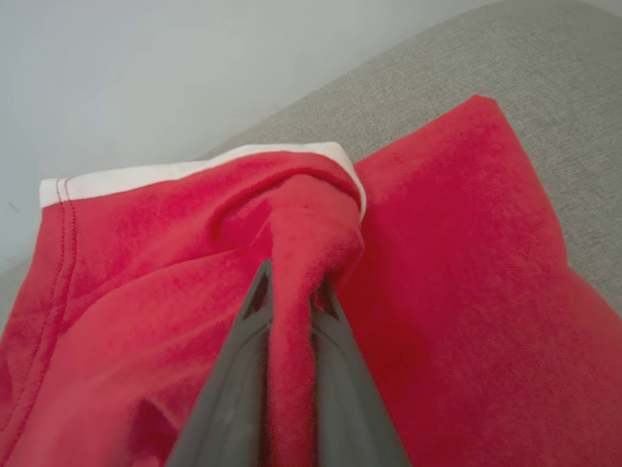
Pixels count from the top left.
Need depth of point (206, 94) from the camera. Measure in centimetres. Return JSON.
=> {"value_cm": 37.0}
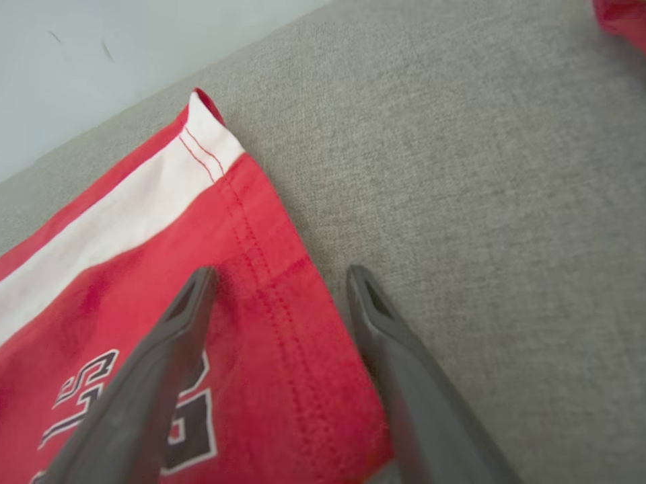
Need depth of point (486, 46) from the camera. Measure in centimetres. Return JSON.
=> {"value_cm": 12.7}
